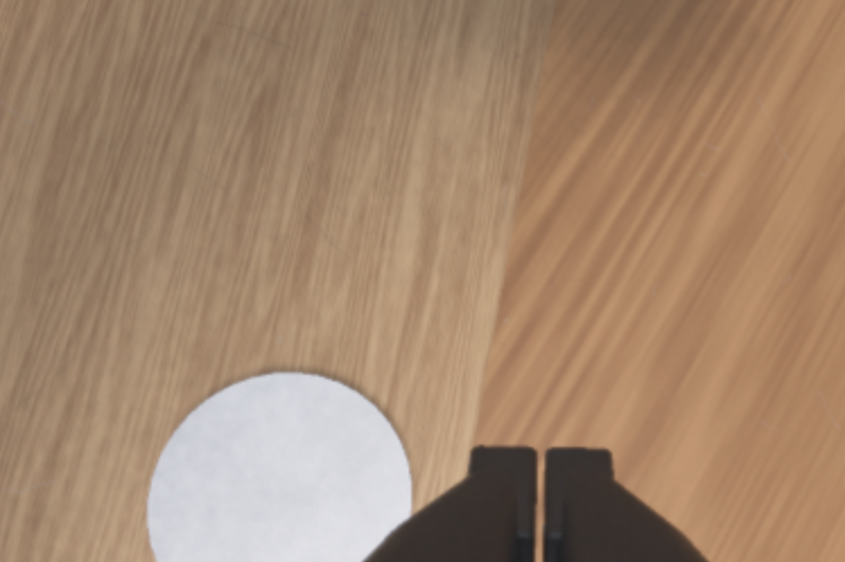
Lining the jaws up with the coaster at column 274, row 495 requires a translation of 10 centimetres to the left and 11 centimetres down.
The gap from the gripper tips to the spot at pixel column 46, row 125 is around 27 centimetres.
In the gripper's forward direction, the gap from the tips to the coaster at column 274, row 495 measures 14 centimetres.
